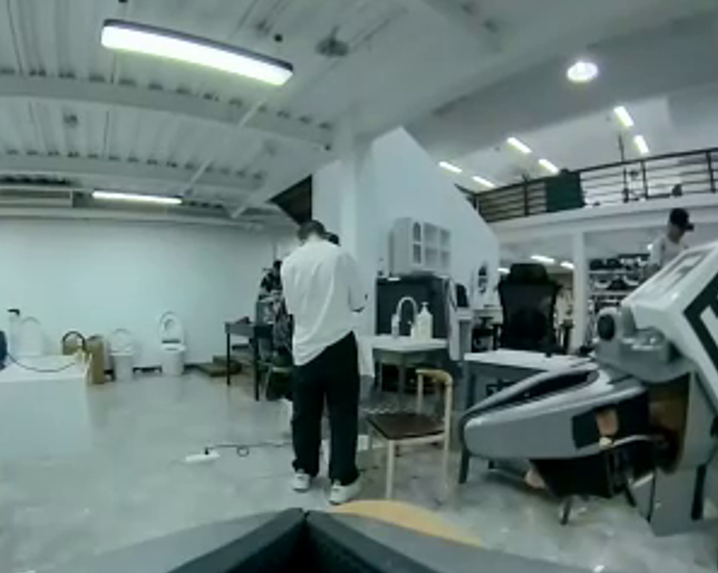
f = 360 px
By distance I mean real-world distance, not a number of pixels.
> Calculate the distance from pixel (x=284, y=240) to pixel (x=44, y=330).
13.5ft
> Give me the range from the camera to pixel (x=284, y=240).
20.7ft
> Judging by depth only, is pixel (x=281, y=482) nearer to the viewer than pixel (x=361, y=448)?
yes
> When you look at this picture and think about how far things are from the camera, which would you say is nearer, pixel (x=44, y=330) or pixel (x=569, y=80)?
pixel (x=44, y=330)
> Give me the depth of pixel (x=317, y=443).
6.3ft
